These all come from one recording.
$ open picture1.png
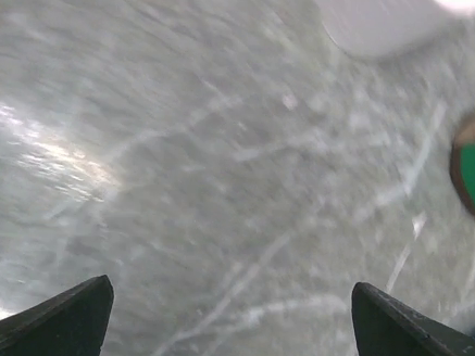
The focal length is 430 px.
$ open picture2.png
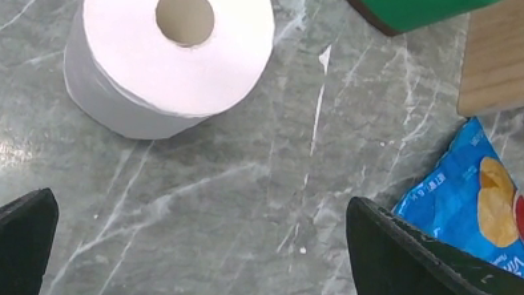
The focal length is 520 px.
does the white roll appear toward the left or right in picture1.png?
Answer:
Right.
